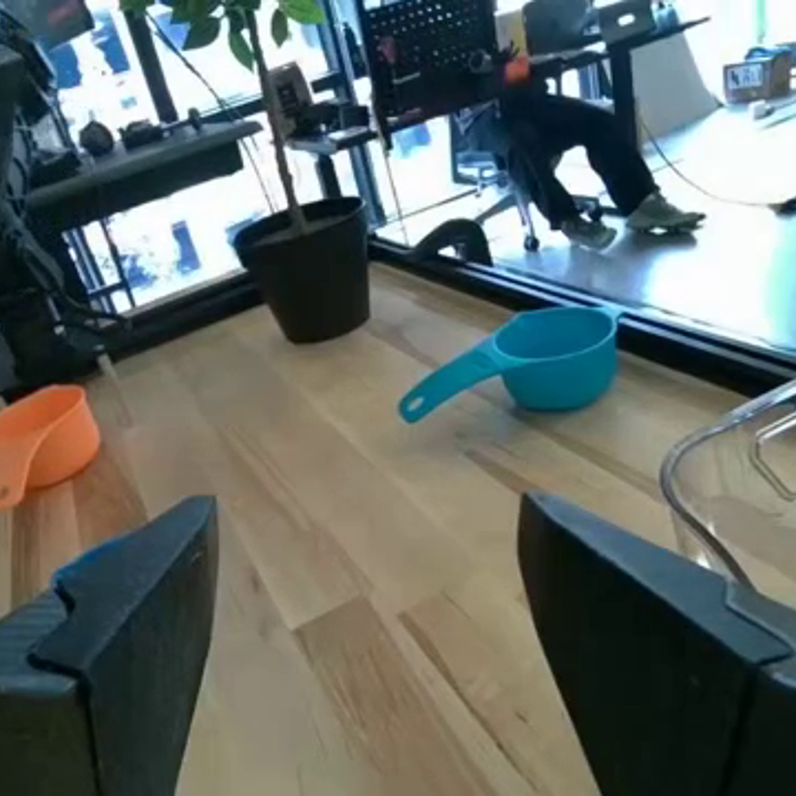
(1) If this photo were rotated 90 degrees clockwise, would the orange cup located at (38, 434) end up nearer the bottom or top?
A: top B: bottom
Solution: A
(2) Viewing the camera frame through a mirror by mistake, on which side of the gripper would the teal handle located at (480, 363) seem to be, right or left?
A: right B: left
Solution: B
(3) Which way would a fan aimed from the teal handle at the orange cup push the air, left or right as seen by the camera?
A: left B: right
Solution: A
